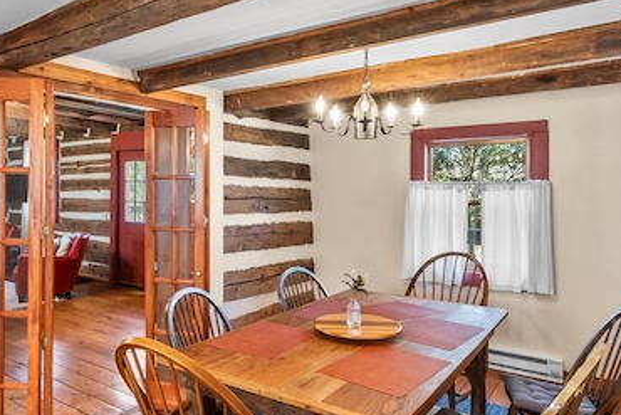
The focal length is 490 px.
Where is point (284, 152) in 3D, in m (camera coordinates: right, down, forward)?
(-0.27, -0.52, 4.68)

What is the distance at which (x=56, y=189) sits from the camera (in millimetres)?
7842

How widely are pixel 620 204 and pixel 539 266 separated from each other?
67 cm

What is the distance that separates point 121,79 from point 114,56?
27cm

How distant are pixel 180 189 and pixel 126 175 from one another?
3.98 metres

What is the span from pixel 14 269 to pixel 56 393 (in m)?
0.96

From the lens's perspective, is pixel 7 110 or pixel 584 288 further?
pixel 584 288

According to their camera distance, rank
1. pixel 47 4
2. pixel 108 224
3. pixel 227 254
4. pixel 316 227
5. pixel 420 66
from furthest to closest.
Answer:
pixel 108 224 → pixel 316 227 → pixel 227 254 → pixel 420 66 → pixel 47 4

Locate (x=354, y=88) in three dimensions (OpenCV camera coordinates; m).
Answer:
(0.27, -0.80, 3.40)

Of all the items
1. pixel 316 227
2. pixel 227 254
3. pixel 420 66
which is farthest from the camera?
pixel 316 227

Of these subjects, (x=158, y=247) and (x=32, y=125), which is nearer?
(x=32, y=125)

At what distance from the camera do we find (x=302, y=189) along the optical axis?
4.92 m

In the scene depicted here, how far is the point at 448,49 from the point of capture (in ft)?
9.74

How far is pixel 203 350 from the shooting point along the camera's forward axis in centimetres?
205

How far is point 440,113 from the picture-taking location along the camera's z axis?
4389 mm

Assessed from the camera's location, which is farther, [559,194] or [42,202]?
[559,194]

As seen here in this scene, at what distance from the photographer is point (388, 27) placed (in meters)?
2.34

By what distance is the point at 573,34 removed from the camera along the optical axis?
2.81 m

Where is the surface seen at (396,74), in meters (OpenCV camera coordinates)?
(0.52, -0.83, 3.24)

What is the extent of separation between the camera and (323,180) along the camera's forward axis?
4.96m

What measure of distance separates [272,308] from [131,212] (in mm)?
3626

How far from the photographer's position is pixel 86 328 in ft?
16.1

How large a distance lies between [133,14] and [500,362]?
12.2 ft
